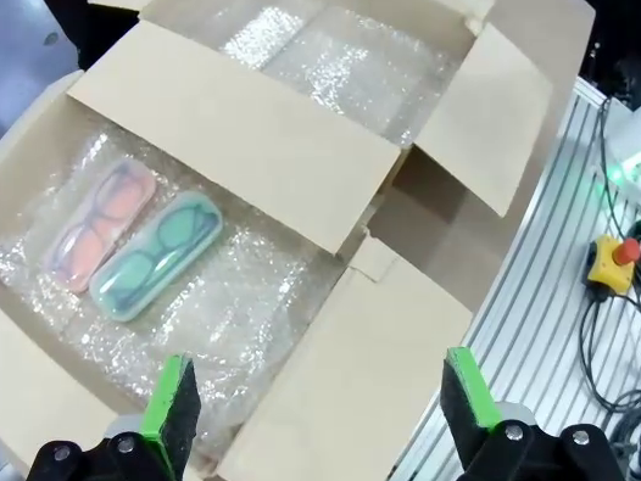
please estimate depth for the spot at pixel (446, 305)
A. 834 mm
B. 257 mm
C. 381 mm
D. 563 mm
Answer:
C
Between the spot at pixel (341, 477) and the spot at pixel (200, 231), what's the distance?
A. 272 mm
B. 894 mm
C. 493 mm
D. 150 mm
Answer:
A
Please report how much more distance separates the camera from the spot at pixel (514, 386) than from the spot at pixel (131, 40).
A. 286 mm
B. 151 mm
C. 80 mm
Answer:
B
